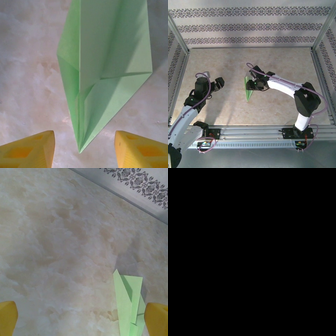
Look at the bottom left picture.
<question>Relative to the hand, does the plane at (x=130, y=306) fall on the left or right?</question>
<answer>right</answer>
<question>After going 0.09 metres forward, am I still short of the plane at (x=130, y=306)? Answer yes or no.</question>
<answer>yes</answer>
